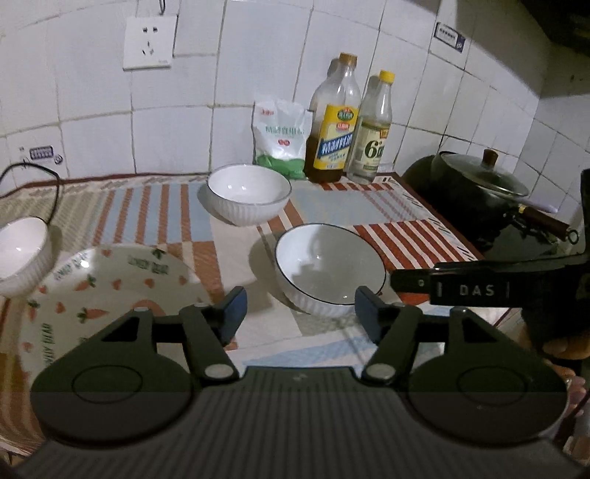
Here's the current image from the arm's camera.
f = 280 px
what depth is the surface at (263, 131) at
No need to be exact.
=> It's 0.49 metres away.
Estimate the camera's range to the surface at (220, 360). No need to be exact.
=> Looks like 0.06 metres.
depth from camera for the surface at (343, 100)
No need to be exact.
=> Somewhere near 0.46 metres.
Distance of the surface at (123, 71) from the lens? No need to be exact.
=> The depth is 0.34 metres.
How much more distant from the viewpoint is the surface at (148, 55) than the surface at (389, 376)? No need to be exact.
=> 0.28 metres farther.
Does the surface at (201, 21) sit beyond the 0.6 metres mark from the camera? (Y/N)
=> N.
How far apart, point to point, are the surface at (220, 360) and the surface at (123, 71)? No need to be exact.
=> They're about 0.49 metres apart.
